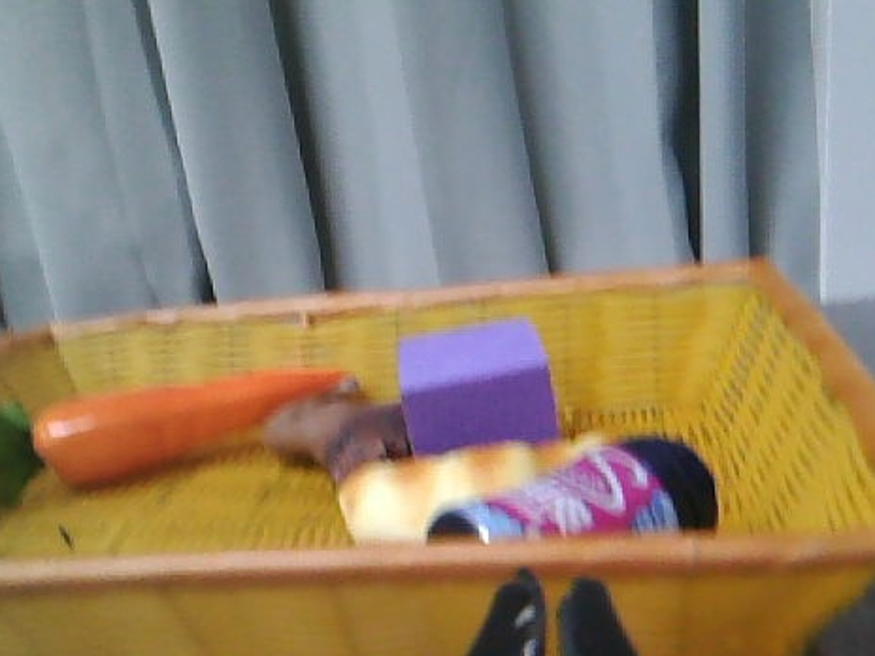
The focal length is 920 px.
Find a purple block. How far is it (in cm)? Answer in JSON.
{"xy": [474, 381], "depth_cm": 35.0}
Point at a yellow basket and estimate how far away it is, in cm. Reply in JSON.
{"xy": [206, 583], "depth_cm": 20.9}
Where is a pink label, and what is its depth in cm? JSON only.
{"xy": [596, 494], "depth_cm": 26.4}
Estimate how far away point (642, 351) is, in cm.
44.9
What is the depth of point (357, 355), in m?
0.468
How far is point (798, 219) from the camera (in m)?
0.638
